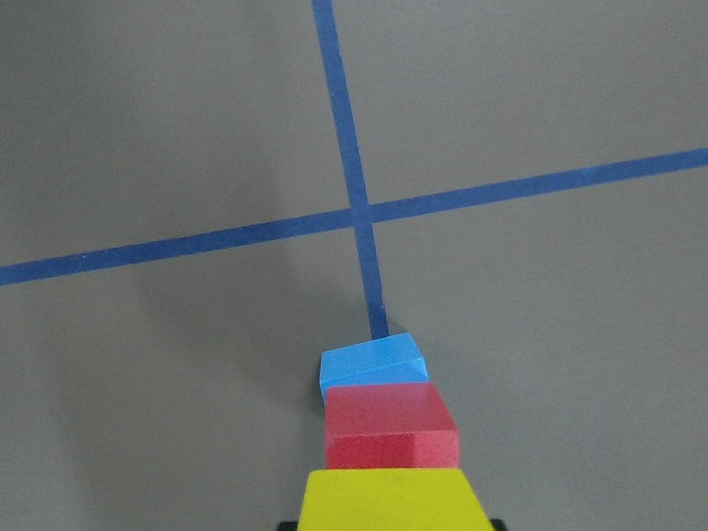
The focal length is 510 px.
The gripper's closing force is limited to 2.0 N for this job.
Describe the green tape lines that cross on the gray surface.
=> The tape lines crossing on the gray surface are blue, not green.
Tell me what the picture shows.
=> A wrist or gripper camera looks down at yellow, red and blue blocks on a gray surface marked with crossing blue tape lines.
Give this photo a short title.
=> Colored Blocks Beside Crossed Tape
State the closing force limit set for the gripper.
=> 2.0 N
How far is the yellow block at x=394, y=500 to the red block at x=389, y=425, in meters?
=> That's roughly 0.054 metres.
